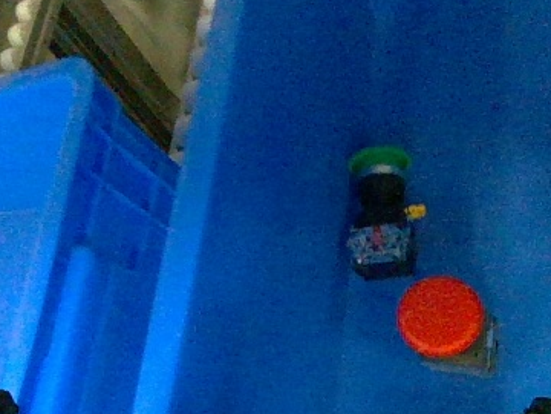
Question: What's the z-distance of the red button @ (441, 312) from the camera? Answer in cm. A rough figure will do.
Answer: roughly 28 centimeters

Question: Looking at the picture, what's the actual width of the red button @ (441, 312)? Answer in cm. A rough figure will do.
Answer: roughly 4 centimeters

